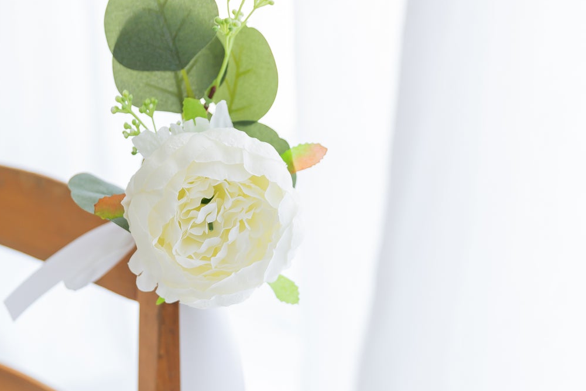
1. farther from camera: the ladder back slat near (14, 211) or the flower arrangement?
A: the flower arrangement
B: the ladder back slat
B
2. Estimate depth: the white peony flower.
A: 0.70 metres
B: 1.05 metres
B
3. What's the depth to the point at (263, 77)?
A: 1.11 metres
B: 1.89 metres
A
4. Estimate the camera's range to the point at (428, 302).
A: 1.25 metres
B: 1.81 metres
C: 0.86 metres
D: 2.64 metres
B
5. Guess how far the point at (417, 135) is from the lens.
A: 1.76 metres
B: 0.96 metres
A
